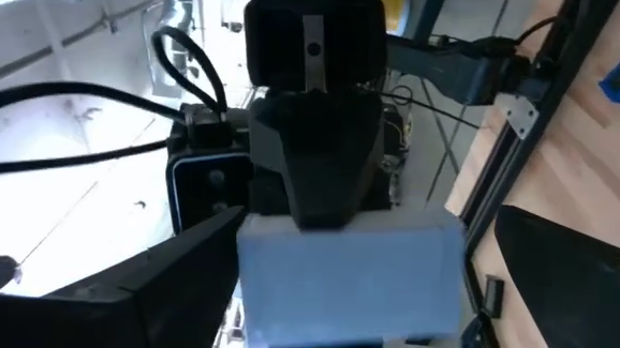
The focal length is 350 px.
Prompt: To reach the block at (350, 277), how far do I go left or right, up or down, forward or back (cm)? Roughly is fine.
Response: 1 centimeter to the left, then 1 centimeter down, then 2 centimeters back

